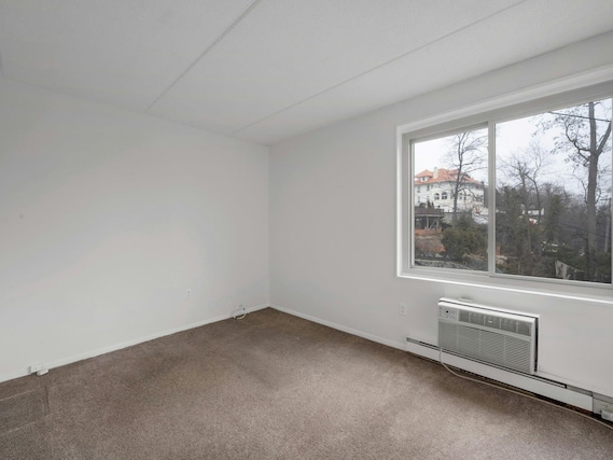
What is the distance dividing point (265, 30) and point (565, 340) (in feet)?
9.66

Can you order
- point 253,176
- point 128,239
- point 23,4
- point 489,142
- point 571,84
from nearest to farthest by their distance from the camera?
point 23,4 < point 571,84 < point 489,142 < point 128,239 < point 253,176

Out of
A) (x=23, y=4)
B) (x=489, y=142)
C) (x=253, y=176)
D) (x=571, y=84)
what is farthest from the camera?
(x=253, y=176)

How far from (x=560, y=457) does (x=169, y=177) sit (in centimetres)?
390

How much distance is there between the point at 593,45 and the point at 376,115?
1618 mm

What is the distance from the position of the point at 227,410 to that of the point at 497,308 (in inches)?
86.1

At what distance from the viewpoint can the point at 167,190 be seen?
10.6 feet

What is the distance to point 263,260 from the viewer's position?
4268 millimetres

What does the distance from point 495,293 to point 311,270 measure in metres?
2.03

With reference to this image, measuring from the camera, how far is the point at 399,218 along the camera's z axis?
2.88 metres

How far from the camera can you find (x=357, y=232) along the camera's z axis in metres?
3.21

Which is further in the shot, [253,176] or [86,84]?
[253,176]

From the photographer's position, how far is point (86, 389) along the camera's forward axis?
215 cm

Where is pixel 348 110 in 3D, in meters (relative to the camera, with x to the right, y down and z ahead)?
(0.45, -1.29, 3.03)

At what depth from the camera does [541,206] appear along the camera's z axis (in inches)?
88.9

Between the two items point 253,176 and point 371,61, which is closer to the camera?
point 371,61

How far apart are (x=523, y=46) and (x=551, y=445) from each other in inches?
100

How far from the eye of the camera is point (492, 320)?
86.9 inches

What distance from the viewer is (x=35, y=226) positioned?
7.84ft

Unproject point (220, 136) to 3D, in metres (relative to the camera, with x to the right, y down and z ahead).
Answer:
(-1.15, -1.25, 3.72)

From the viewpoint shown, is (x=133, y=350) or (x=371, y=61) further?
(x=133, y=350)

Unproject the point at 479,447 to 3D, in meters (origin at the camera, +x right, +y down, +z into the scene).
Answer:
(0.99, 1.25, 1.62)

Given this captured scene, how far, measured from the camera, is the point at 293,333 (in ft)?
10.8
